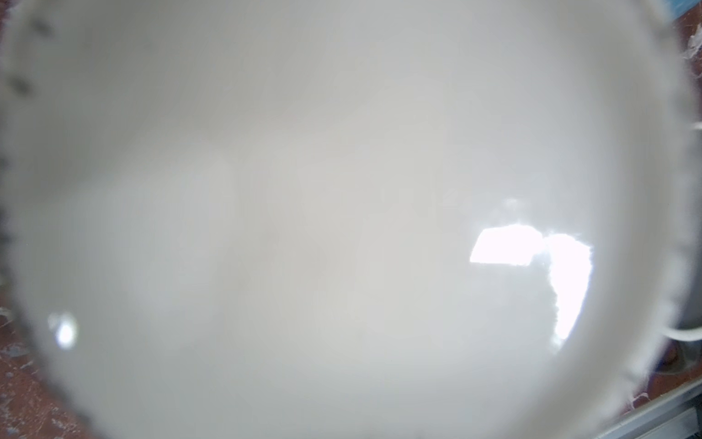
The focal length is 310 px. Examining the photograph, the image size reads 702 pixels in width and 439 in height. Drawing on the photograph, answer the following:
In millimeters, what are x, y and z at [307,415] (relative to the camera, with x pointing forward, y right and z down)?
(98, -14, 58)

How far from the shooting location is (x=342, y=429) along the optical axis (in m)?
0.07

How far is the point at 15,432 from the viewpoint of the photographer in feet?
0.52

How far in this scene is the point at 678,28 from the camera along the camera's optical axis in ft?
0.82

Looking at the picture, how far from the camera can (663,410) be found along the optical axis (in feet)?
0.89

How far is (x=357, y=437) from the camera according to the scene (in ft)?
0.22

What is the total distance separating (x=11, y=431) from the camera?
15.7cm

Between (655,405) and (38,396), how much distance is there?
0.43 meters

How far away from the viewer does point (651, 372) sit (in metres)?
0.27

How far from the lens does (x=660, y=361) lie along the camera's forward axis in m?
0.27

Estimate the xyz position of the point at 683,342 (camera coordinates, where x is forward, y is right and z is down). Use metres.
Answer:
(0.272, 0.279, 0.096)

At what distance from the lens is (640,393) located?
263 mm

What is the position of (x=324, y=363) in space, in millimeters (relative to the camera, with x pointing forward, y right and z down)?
(101, -9, 44)
